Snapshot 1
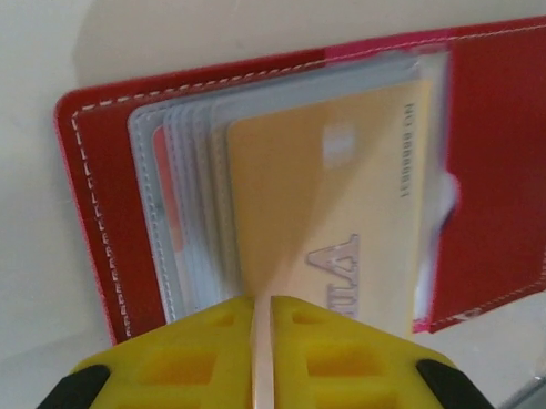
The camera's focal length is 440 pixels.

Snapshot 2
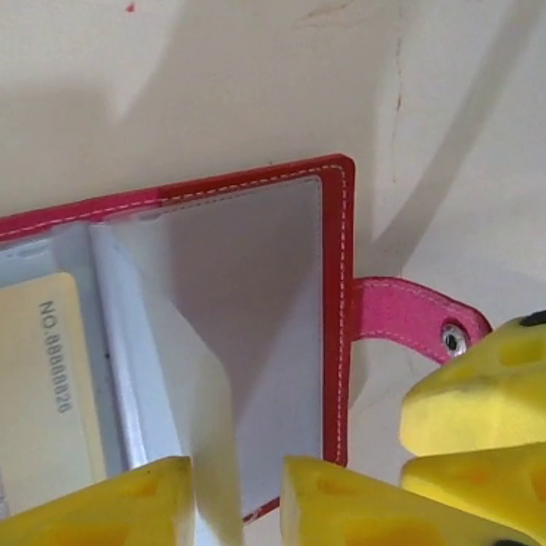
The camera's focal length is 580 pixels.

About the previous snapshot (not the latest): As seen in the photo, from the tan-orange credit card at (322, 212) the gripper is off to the left.
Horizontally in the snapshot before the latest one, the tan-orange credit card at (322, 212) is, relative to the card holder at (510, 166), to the left.
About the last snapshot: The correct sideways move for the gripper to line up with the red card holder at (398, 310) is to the right.
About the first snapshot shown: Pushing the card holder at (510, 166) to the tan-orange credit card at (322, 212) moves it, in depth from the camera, closer
